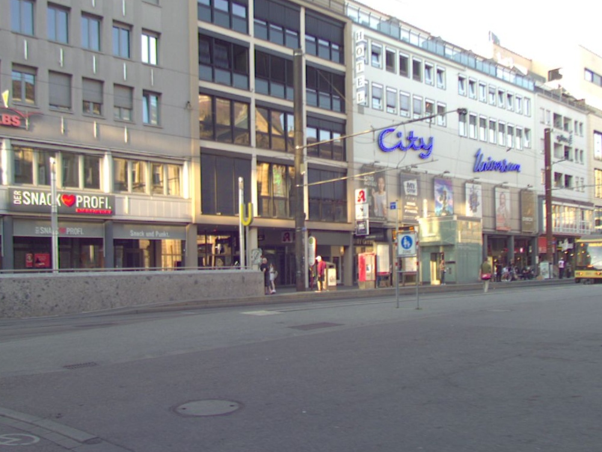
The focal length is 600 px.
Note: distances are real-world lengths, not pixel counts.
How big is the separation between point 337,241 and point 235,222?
29.5 ft

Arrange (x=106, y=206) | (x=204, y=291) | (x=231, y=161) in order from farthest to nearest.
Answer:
(x=231, y=161), (x=106, y=206), (x=204, y=291)

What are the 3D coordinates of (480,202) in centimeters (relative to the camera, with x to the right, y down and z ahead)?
(1592, -199, 5485)

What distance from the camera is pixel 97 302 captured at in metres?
21.4

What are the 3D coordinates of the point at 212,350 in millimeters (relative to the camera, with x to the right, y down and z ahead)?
(-1492, 2038, 9930)

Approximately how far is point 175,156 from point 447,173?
26.7 meters

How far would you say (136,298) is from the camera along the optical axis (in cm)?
2256

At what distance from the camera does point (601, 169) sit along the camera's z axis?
2967 inches

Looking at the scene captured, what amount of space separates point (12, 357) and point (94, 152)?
2161cm

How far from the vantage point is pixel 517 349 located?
8930 millimetres

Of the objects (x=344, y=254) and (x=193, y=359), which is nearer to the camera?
(x=193, y=359)

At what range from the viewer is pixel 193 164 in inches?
1314

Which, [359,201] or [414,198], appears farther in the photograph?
[414,198]

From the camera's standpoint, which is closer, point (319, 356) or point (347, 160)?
point (319, 356)

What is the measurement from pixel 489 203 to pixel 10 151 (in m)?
44.0

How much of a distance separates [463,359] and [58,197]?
24058mm

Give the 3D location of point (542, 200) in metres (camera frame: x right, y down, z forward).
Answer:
(24.49, -2.49, 62.97)

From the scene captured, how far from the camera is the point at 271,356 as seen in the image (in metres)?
9.21

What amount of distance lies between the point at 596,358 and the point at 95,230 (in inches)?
1018

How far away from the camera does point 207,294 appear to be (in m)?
24.9

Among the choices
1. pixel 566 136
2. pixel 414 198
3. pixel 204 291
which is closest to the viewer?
pixel 204 291

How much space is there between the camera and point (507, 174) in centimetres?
5921

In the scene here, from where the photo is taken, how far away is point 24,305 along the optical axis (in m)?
19.6
